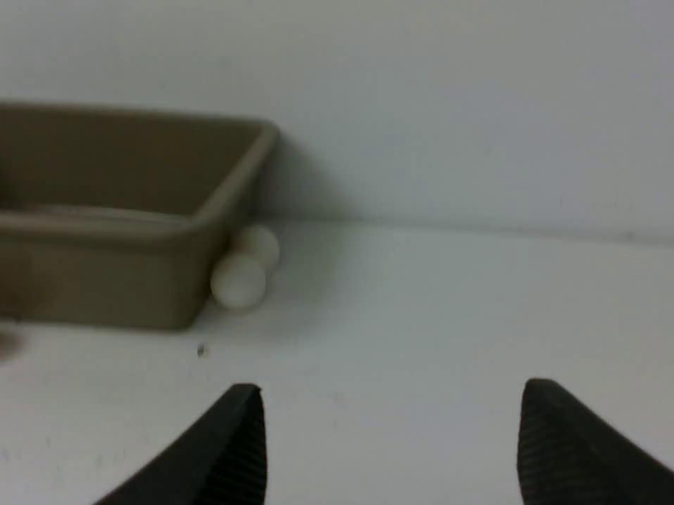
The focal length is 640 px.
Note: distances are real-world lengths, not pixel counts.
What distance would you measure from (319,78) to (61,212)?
27.8 centimetres

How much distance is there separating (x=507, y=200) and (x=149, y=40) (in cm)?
34.9

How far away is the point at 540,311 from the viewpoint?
0.496 metres

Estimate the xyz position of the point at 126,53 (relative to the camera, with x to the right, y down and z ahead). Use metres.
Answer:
(-0.184, -0.175, 0.577)

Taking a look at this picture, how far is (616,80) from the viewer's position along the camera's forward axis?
52.4 centimetres

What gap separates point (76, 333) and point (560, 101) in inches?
16.78

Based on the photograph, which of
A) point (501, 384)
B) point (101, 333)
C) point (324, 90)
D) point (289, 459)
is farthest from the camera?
point (324, 90)

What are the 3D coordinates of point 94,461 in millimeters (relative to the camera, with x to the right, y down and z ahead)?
(-134, 116, 362)

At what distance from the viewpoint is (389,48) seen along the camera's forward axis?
0.539 metres

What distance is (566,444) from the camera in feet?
0.302

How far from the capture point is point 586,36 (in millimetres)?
511

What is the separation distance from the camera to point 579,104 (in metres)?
0.538

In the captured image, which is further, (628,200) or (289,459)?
(628,200)

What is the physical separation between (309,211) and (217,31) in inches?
7.07

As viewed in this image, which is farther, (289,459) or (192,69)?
(192,69)

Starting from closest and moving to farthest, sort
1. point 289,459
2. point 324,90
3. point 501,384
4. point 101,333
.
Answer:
point 289,459 → point 501,384 → point 101,333 → point 324,90

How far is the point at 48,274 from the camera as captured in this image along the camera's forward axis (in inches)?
17.18

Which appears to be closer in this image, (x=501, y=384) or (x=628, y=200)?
(x=501, y=384)

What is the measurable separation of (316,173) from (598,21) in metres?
0.272

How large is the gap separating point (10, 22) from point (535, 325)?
0.515 metres

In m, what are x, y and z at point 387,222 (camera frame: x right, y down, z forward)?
(0.050, -0.029, 0.617)

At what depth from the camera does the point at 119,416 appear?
0.392 metres

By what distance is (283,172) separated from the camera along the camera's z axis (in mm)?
608
